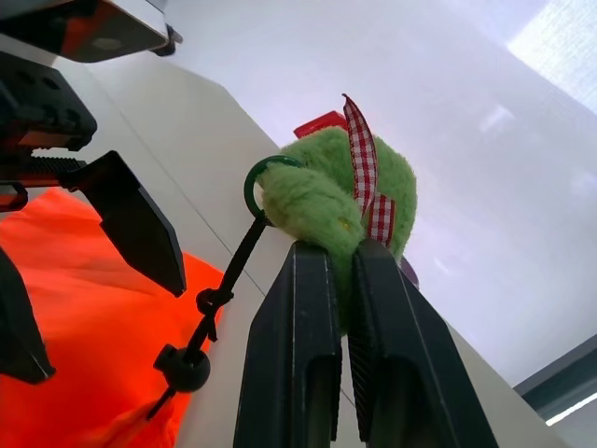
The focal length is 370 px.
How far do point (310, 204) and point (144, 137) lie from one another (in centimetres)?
41.6

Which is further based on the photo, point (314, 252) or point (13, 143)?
point (13, 143)

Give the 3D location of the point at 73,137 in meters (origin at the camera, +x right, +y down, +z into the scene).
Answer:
(-0.085, -0.034, 0.140)

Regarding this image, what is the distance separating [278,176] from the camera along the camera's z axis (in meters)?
0.097

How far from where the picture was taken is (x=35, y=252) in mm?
215

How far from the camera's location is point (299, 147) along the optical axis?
0.385 feet

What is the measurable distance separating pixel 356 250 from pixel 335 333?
25mm

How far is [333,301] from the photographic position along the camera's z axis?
2.66 inches

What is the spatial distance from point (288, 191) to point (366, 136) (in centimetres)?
3.4

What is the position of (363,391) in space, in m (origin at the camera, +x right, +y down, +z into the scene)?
(0.012, 0.031, 0.068)

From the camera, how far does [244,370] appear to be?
6.1cm

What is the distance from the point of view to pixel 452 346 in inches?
2.49

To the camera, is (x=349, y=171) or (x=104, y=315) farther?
(x=104, y=315)

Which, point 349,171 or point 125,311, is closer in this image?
point 349,171

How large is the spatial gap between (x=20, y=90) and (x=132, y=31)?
41 mm

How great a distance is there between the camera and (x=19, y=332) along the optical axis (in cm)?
11.1

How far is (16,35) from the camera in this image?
0.361 feet

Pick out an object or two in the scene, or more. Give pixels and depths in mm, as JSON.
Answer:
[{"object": "red-checked ribbon", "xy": [362, 161], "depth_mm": 107}]
